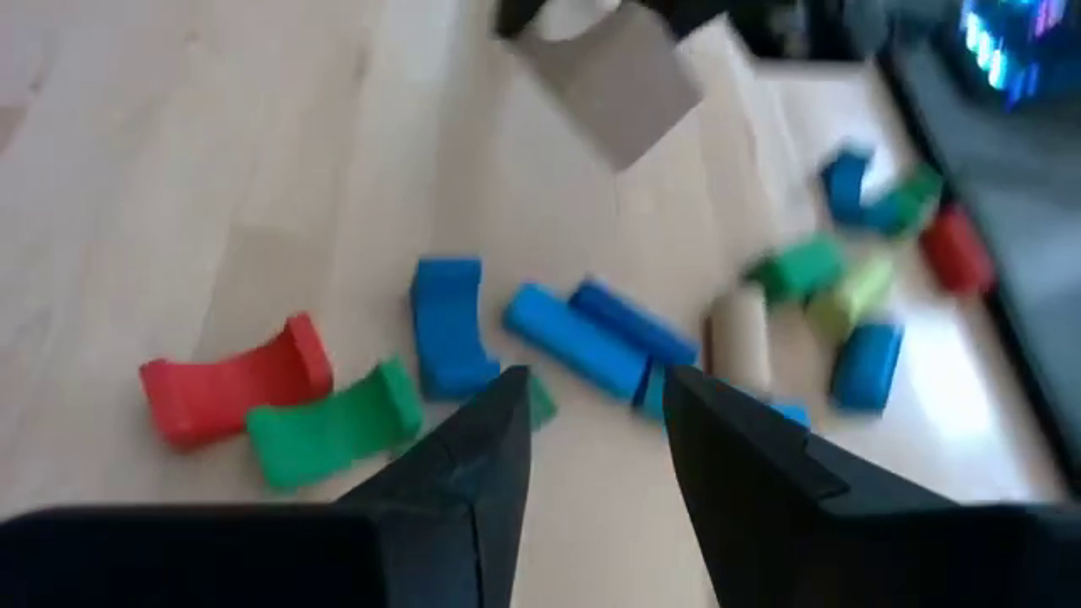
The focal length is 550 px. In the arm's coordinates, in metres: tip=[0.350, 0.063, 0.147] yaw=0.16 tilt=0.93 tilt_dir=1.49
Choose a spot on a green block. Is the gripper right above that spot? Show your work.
Green block: pixel (316, 436)
Where the gripper would land: (454, 515)
Error right in the picture ≈ -0.061 m
Error up in the picture ≈ 0.024 m
Picture right, in the arm's axes = (cos(yaw), sin(yaw)) = (cos(0.16), sin(0.16)) = (0.987, 0.159)
Picture up, in the arm's axes = (-sin(yaw), cos(yaw)) = (-0.159, 0.987)
Move = error right × picture right + error up × picture up = -0.061 × (0.987, 0.159) + 0.024 × (-0.159, 0.987) = (-0.064, 0.014) m
New position = tip + move = (0.350, 0.063) + (-0.064, 0.014) = (0.286, 0.077) m
Length of the move = √((-0.064)² + 0.014²) = 0.066 m
Lined up (within 0.02 m)? 0.066 ≥ 0.02, so no
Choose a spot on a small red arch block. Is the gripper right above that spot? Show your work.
Small red arch block: pixel (200, 394)
Where the gripper would land: (454, 515)
Error right in the picture ≈ -0.104 m
Error up in the picture ≈ 0.033 m
Picture right, in the arm's axes = (cos(yaw), sin(yaw)) = (cos(0.16), sin(0.16)) = (0.987, 0.159)
Picture up, in the arm's axes = (-sin(yaw), cos(yaw)) = (-0.159, 0.987)
Move = error right × picture right + error up × picture up = -0.104 × (0.987, 0.159) + 0.033 × (-0.159, 0.987) = (-0.108, 0.016) m
New position = tip + move = (0.350, 0.063) + (-0.108, 0.016) = (0.242, 0.079) m
Length of the move = √((-0.108)² + 0.016²) = 0.109 m
Lined up (within 0.02 m)? 0.109 ≥ 0.02, so no
